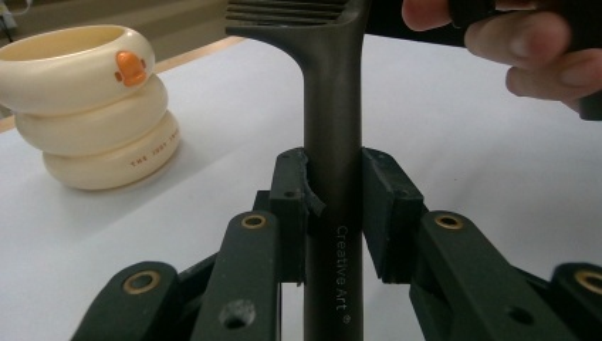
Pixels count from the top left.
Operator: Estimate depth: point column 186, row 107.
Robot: 34.1 cm
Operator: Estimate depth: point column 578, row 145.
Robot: 24.3 cm
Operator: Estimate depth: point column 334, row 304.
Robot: 8.8 cm
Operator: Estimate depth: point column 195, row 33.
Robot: 156.4 cm
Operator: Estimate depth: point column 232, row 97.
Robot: 35.2 cm
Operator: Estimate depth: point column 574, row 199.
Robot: 20.1 cm
